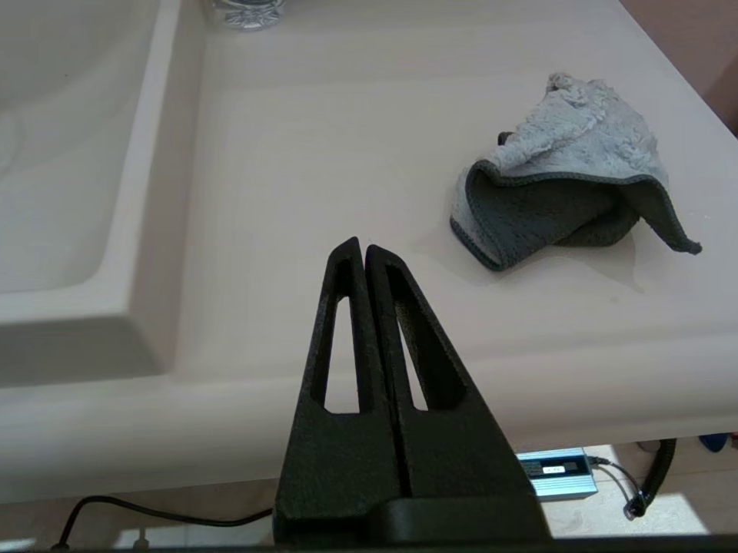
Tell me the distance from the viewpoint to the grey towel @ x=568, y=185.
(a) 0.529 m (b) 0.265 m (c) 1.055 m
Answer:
(b)
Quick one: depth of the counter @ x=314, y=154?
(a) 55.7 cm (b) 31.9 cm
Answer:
(b)
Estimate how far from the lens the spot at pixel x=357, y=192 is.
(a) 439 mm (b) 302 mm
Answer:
(b)
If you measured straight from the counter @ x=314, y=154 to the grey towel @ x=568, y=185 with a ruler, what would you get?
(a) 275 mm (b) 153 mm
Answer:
(b)
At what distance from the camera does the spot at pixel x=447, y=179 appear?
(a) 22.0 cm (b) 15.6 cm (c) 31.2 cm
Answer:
(c)
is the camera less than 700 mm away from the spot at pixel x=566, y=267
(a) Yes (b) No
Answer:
(a)
